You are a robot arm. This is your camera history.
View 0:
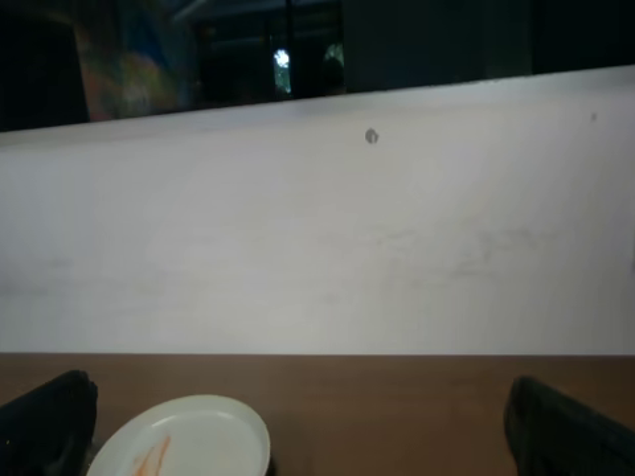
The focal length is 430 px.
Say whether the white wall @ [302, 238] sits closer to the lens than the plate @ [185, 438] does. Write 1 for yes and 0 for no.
0
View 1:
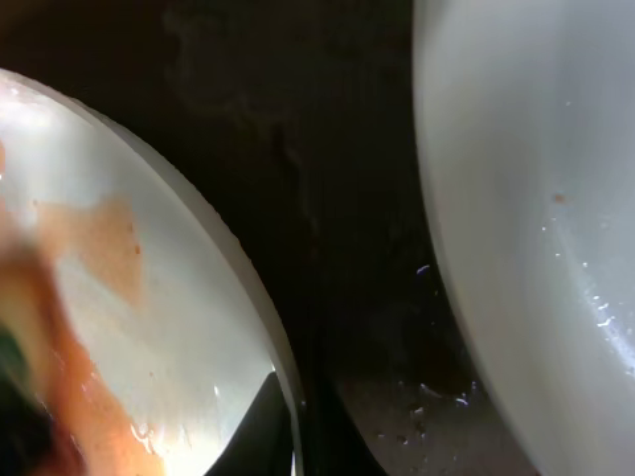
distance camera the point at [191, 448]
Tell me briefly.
It's about 0.123 metres away.
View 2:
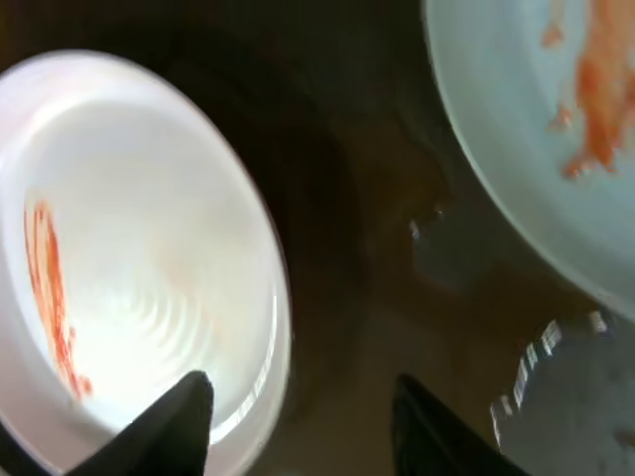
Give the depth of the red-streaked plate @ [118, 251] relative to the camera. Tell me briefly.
Somewhere near 0.179 metres.
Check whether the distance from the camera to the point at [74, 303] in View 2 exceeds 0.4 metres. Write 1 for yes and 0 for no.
0
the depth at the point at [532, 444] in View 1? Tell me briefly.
Around 0.084 metres.
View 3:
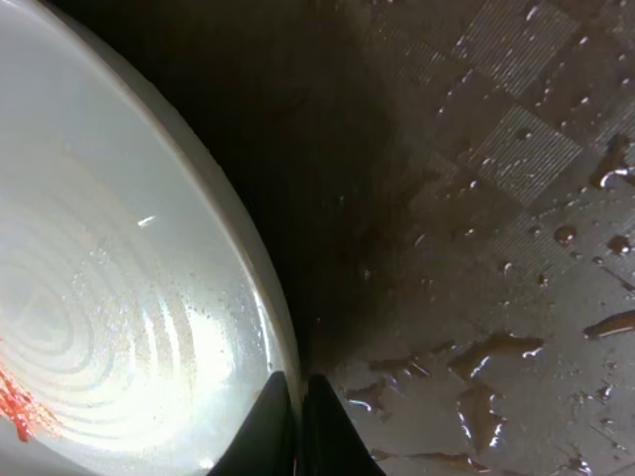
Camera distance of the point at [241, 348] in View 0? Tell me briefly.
Close to 0.702 metres.
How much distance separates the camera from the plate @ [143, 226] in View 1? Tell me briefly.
It's roughly 0.106 metres from the lens.
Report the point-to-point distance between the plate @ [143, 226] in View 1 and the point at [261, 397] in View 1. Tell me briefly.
0.054 metres or so.
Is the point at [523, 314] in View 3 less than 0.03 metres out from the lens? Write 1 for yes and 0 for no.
0
